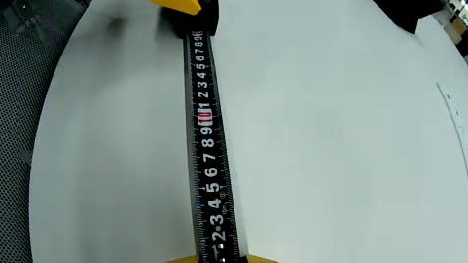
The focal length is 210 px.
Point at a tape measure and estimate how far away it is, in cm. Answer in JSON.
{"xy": [211, 184], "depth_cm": 12.0}
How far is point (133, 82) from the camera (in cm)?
16.7
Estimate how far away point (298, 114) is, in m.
0.16
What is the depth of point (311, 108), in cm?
16.1
